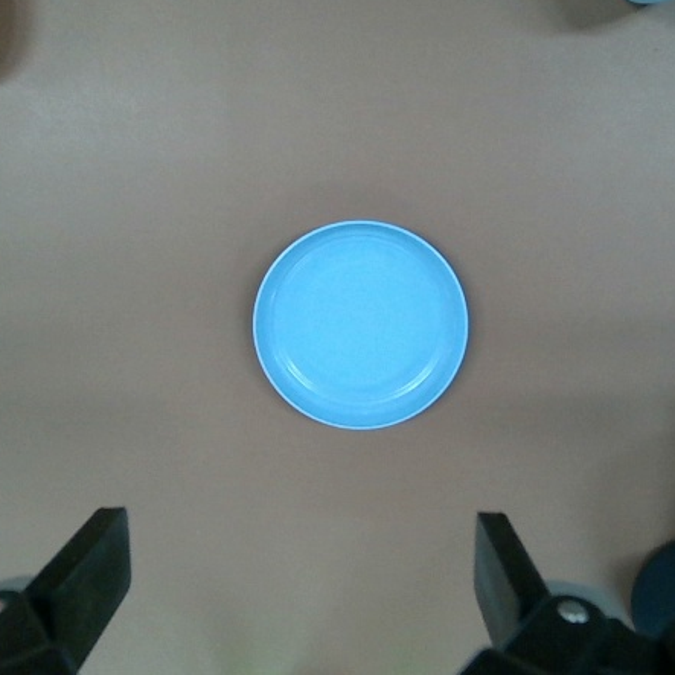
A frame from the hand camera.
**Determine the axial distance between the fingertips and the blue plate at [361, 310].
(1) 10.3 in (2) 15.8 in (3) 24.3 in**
(2)

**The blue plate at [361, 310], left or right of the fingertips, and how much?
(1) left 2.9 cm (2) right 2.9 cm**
(2)

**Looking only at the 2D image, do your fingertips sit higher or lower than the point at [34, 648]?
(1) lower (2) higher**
(2)

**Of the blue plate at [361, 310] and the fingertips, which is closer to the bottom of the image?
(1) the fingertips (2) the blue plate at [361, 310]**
(1)

